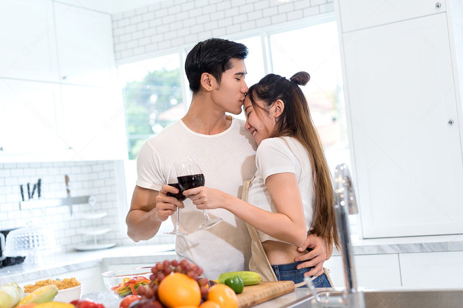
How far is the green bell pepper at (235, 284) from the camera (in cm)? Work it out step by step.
Edges: (226, 278), (241, 292)
Actual span ≈ 6.0 cm
Span in pixels = sqrt((241 - 226)^2 + (292 - 278)^2) = 21 px
Focal length ≈ 470 px
Depth = focal length * actual span / span in pixels = 470 * 6.0 / 21 = 134.3 cm
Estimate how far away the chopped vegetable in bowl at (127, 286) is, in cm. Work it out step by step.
Edges: (110, 289), (149, 281)
Actual span ≈ 12.6 cm
Span in pixels = sqrt((149 - 110)^2 + (289 - 281)^2) = 40 px
Depth = focal length * actual span / span in pixels = 470 * 12.6 / 40 = 148.1 cm
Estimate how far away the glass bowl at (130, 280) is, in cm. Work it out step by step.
Edges: (103, 279), (152, 273)
Actual span ≈ 16.5 cm
Span in pixels = sqrt((152 - 103)^2 + (279 - 273)^2) = 49 px
Depth = focal length * actual span / span in pixels = 470 * 16.5 / 49 = 158.3 cm
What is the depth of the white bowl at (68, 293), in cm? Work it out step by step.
Edges: (53, 299), (82, 292)
Actual span ≈ 8.8 cm
Span in pixels = sqrt((82 - 53)^2 + (299 - 292)^2) = 30 px
Depth = focal length * actual span / span in pixels = 470 * 8.8 / 30 = 137.9 cm
